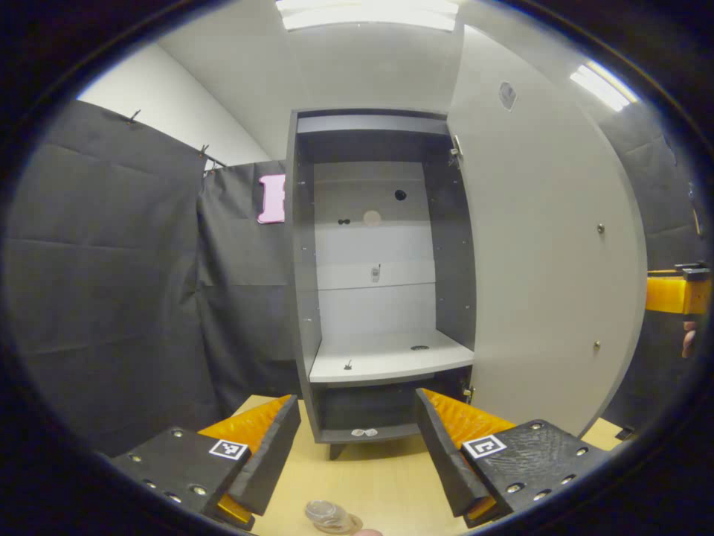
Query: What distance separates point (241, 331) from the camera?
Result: 90.7 cm
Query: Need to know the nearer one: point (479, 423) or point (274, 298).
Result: point (479, 423)
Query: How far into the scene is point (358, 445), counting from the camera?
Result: 44.5 cm
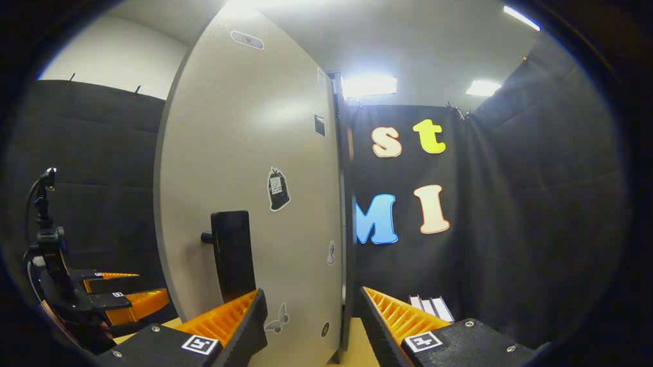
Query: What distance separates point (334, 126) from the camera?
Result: 42.5 cm
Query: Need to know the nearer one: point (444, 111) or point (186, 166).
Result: point (186, 166)
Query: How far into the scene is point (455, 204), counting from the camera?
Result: 93.9 cm
